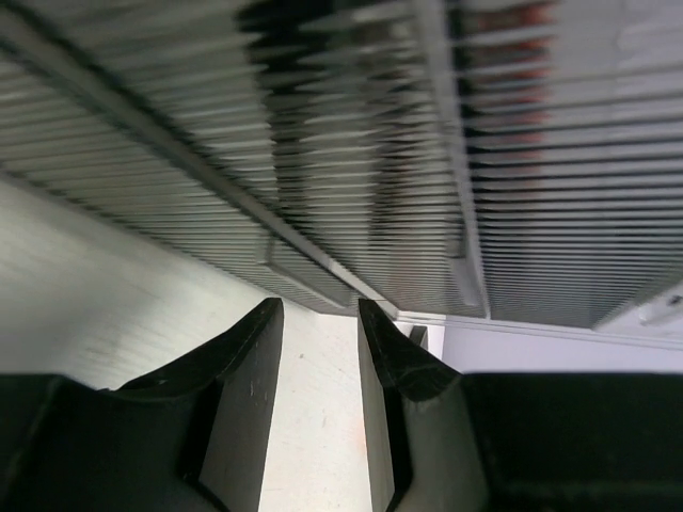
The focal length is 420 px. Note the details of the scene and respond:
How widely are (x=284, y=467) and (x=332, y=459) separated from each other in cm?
8.4

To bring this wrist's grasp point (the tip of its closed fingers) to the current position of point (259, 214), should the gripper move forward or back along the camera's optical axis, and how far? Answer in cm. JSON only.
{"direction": "back", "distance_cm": 3.9}

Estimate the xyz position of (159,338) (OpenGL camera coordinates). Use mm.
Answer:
(-64, -29, -153)

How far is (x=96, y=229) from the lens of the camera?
0.418 ft

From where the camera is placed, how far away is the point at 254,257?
0.493 ft

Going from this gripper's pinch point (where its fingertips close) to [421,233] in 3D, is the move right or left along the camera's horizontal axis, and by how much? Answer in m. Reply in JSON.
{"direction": "right", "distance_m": 0.029}

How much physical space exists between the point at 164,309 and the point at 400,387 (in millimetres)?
111

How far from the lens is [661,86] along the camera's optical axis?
5.2 cm

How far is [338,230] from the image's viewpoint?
0.12 metres

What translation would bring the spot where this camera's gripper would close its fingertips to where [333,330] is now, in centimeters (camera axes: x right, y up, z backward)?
(0.5, -3.5, -16.2)

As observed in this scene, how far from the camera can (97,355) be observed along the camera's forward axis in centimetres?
12.9

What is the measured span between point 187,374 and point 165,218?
0.193 feet

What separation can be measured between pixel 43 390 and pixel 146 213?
93 mm

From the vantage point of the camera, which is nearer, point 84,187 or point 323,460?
point 84,187

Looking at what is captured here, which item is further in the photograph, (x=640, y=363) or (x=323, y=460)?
(x=640, y=363)

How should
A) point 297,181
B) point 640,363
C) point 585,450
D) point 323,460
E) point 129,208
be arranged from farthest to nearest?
point 640,363, point 323,460, point 129,208, point 297,181, point 585,450

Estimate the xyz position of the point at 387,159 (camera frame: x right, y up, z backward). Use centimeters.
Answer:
(1.0, 1.9, -7.9)

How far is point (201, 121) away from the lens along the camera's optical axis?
0.07m

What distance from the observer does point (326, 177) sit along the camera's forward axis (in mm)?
89

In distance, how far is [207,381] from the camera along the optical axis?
0.247ft

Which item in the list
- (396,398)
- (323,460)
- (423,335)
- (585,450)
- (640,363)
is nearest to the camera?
(585,450)

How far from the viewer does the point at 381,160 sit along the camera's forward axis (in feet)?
0.26

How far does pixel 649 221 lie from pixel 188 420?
9.6 centimetres

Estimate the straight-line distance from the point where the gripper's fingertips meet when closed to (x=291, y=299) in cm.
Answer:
8.9

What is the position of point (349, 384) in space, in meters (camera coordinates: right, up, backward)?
(0.013, -0.103, -0.347)

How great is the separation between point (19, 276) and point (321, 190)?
0.08m

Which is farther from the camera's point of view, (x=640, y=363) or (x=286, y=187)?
(x=640, y=363)
